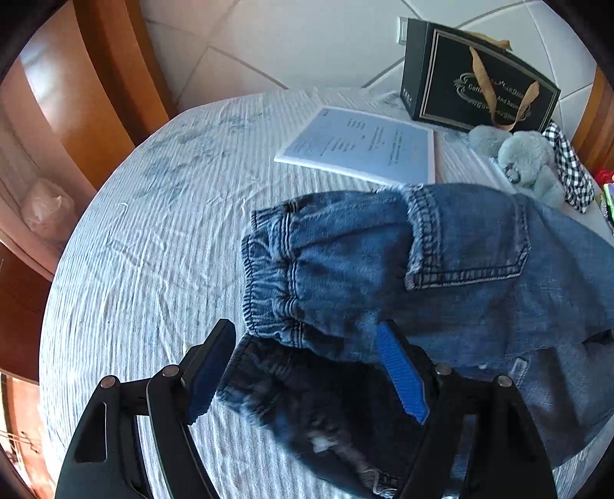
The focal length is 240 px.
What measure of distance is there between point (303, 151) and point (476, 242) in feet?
0.723

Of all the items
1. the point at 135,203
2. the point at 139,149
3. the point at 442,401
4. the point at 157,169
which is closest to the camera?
the point at 442,401

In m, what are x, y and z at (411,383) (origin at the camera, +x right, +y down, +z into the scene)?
(0.038, 0.043, 0.069)

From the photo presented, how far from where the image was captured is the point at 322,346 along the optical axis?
13.2 cm

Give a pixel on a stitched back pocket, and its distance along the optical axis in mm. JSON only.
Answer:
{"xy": [468, 238], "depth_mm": 122}

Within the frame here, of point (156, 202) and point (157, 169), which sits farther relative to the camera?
point (157, 169)

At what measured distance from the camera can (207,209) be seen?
0.786 ft

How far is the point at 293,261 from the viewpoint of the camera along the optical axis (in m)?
0.142

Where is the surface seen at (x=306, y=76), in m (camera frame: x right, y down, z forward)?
(0.007, -0.490, 0.490)

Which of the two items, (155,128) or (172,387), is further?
(155,128)

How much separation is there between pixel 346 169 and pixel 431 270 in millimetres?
165

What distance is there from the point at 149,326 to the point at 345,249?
18.8 cm

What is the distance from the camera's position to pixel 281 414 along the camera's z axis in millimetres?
134

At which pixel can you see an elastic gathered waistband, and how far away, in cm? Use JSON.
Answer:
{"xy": [275, 276], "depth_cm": 14.5}

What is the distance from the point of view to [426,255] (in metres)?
0.124

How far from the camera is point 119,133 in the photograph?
0.429m

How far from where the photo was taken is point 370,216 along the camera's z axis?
0.457 feet

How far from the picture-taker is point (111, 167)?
1.710ft

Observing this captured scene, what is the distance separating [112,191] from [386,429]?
48.2cm
